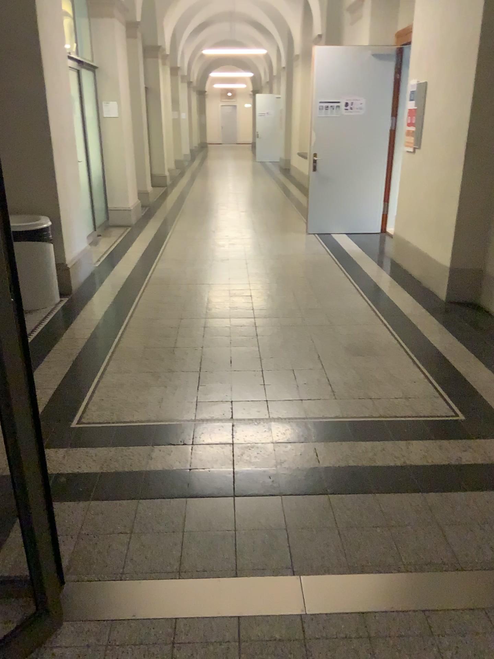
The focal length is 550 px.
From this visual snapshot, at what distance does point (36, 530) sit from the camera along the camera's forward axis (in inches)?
62.2

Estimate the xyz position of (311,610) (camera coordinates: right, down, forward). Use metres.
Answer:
(0.21, 0.94, 1.78)

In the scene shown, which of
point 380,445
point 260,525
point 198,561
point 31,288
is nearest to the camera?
point 31,288

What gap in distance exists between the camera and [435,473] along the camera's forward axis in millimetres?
2449

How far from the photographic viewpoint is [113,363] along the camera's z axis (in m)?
3.58

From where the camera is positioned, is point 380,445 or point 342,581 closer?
point 342,581

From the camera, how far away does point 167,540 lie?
6.76ft

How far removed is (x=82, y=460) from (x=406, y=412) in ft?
5.59

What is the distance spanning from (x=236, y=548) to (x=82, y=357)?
203 centimetres

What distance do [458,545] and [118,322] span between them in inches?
119

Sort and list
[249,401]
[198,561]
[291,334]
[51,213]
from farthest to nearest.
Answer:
[51,213] → [291,334] → [249,401] → [198,561]

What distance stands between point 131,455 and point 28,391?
1.25 m

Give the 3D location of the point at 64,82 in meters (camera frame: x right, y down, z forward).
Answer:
(-1.57, -2.08, 4.72)

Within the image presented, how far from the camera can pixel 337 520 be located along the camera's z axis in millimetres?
2172

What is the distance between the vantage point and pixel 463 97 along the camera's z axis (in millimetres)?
4379

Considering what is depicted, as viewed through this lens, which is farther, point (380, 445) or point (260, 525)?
point (380, 445)

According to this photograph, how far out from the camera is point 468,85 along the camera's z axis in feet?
14.1

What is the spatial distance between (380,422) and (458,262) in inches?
90.1

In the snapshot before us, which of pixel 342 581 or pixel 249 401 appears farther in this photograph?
pixel 249 401

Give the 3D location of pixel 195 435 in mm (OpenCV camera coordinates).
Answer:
(-255, 571, 2764)

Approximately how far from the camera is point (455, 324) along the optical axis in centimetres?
428

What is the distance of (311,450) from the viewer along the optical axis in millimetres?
2635

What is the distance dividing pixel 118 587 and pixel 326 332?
2.59 m
